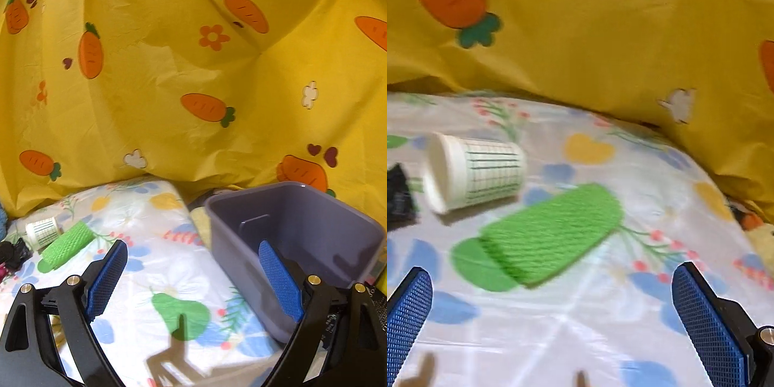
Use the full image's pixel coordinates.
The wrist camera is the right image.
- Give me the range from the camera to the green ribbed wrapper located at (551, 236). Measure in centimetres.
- 25.6 cm
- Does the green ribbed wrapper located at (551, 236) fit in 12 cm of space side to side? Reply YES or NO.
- YES
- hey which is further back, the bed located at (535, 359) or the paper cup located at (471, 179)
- The paper cup
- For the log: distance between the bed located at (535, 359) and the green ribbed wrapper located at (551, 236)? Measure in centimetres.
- 9.7 cm
